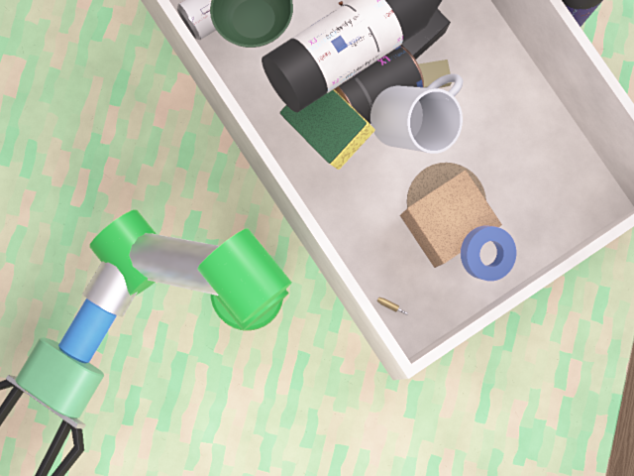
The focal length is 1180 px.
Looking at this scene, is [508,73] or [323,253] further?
[508,73]

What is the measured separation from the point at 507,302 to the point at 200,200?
423 millimetres

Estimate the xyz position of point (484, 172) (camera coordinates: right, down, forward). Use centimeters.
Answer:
(21.8, -8.6, 152.6)

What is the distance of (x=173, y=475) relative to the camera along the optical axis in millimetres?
1463

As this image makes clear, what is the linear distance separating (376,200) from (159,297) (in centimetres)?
30.4

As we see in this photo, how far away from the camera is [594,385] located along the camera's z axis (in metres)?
1.499

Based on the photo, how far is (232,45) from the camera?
5.035 feet

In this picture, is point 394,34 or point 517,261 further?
point 517,261

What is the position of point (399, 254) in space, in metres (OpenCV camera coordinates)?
(0.106, 0.021, 1.507)

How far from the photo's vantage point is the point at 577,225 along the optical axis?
4.993ft

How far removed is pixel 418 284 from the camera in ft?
4.932

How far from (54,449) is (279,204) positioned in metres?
0.400

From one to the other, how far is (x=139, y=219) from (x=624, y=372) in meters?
0.646

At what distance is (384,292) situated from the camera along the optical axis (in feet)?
4.922

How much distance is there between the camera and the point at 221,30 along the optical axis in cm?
146.4

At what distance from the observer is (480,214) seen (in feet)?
4.723
